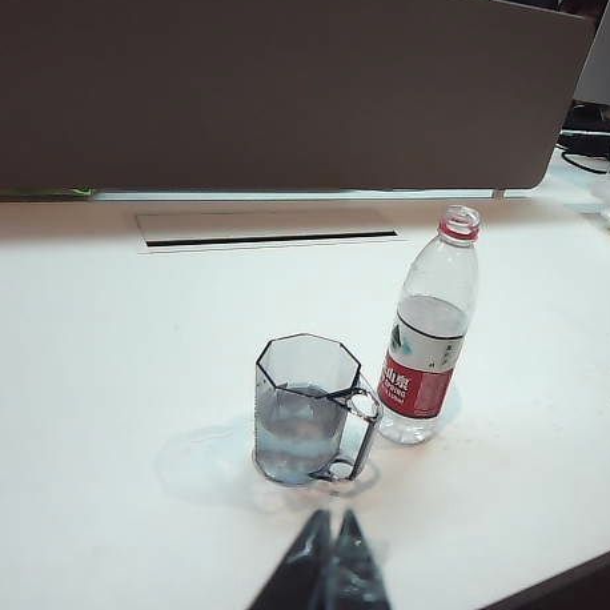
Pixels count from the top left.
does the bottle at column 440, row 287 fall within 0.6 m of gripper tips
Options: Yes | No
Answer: Yes
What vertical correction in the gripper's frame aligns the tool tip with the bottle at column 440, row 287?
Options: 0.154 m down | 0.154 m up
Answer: 0.154 m down
